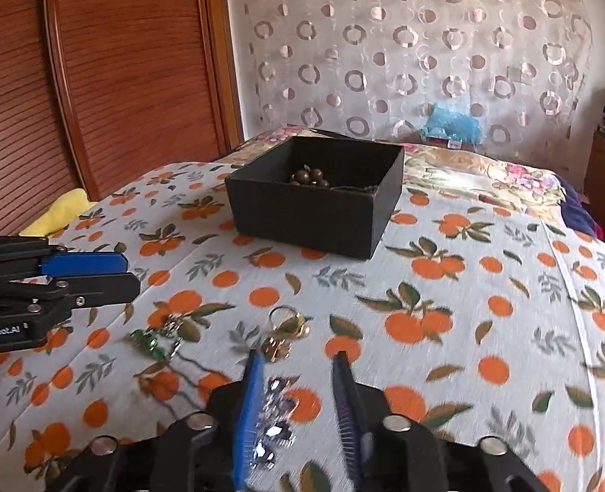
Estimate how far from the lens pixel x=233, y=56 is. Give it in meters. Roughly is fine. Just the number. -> 2.1
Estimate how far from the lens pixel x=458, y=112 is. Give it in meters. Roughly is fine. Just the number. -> 1.7
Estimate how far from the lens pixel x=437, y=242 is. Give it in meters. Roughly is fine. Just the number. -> 0.3
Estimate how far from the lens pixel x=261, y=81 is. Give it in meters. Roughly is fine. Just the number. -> 2.1
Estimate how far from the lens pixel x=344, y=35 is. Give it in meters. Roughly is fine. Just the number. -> 1.7
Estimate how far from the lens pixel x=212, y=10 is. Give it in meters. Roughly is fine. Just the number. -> 1.1
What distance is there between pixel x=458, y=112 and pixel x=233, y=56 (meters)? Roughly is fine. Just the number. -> 1.6
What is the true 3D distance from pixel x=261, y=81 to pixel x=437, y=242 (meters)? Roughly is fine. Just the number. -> 2.3
